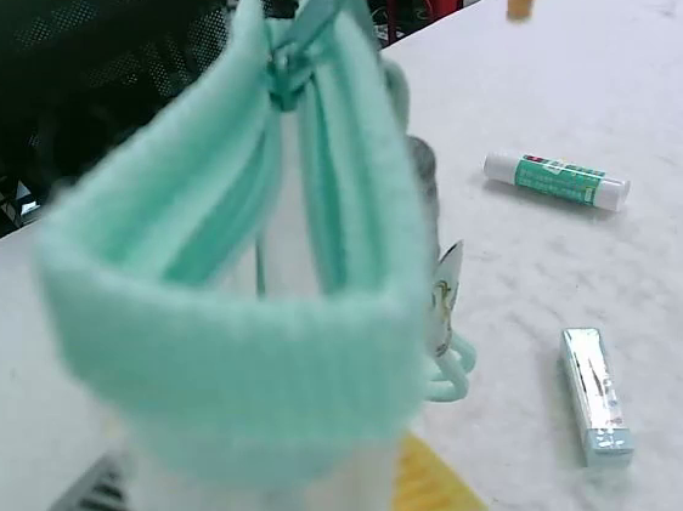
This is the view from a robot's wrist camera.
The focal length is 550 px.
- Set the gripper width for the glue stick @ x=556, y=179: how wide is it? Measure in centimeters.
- 1.9 cm
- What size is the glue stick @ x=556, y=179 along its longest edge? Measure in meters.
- 0.082 m
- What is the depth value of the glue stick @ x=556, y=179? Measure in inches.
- 12.3 in
